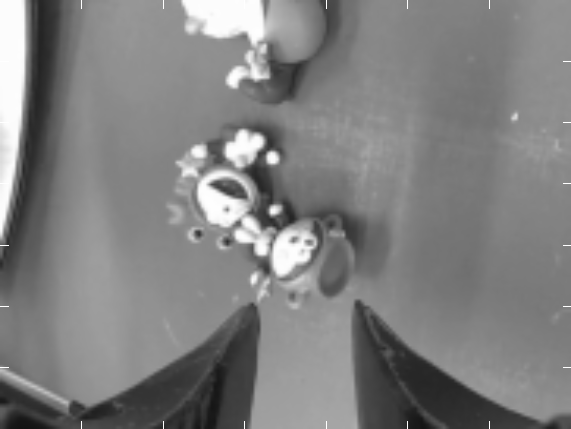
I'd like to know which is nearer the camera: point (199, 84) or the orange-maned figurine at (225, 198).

The orange-maned figurine at (225, 198)

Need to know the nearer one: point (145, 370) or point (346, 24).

Point (346, 24)

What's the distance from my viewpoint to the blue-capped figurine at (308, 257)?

17.5 cm

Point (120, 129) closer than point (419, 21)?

No

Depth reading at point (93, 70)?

26.1 cm

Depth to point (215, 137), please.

22.4 cm

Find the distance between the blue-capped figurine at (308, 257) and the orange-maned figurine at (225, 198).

4.4 cm

